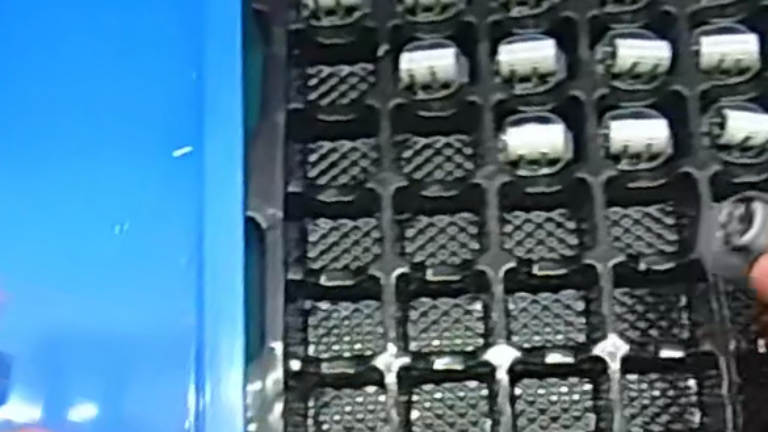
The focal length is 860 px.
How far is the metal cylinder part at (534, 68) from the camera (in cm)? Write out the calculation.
Opposite edges: (494, 64), (566, 64)
Real size ≈ 2.7 cm
Apparent size = 566 − 494 = 72 px
Depth = focal length × real size ÷ apparent size = 860 × 2.7 ÷ 72 = 32.2 cm
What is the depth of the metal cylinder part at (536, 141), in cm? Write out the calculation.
Opposite edges: (498, 145), (574, 145)
Real size ≈ 2.9 cm
Apparent size = 574 − 498 = 76 px
Depth = focal length × real size ÷ apparent size = 860 × 2.9 ÷ 76 = 32.8 cm
